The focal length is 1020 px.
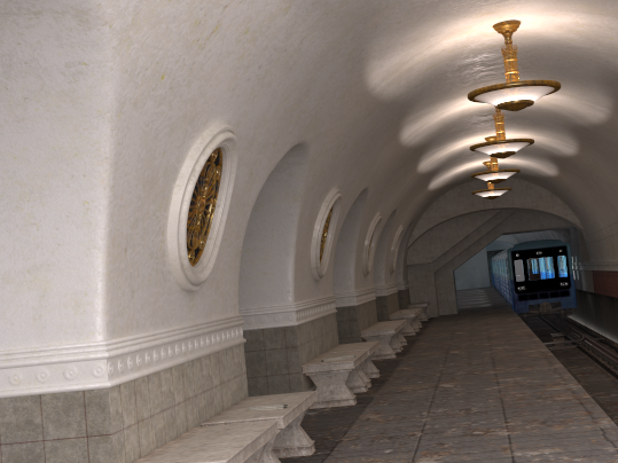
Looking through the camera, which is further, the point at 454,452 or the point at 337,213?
the point at 337,213

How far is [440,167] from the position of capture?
22.9m

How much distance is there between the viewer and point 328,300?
46.8 ft

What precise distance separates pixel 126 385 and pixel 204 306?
189 centimetres

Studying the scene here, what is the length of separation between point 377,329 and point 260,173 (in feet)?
30.4

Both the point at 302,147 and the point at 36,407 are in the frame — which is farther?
the point at 302,147

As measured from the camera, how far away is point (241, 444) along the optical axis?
6.29m

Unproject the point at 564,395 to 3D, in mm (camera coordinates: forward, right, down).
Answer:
(10475, 2666, 1719)

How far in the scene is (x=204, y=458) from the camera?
19.3ft

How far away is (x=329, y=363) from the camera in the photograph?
11.7m

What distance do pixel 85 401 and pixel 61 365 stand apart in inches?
9.7

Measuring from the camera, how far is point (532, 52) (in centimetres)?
1232

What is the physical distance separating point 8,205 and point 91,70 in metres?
1.05

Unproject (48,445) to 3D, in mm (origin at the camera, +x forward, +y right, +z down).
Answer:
(5841, -1441, 1189)

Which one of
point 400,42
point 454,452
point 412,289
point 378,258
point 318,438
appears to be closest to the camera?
point 454,452

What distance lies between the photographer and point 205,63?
254 inches

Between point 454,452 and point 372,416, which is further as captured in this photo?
point 372,416

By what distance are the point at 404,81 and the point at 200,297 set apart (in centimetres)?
512

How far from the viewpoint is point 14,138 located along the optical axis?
5.59 m

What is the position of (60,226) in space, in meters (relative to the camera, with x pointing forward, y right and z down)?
(5.82, -1.38, -0.03)

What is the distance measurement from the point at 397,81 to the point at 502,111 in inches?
229

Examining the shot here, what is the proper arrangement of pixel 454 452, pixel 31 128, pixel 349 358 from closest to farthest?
1. pixel 31 128
2. pixel 454 452
3. pixel 349 358

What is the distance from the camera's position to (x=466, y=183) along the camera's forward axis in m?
29.8
